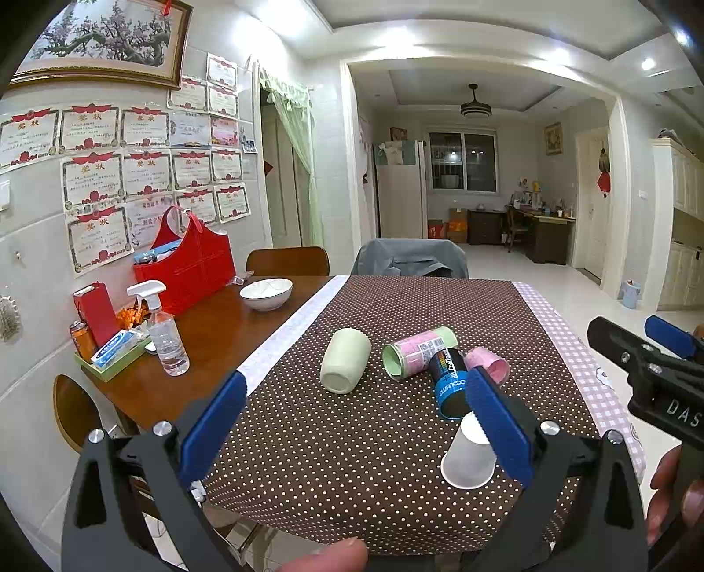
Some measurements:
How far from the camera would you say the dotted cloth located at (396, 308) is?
About 73.8 cm
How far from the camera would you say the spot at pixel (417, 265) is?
About 116.8 cm
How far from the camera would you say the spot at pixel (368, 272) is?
About 122.1 cm
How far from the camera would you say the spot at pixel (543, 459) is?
About 5.0 cm
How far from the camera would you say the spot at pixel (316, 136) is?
About 227.6 cm
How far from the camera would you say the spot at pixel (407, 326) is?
About 64.3 cm
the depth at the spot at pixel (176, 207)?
About 92.6 cm
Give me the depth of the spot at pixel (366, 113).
About 316.0 cm
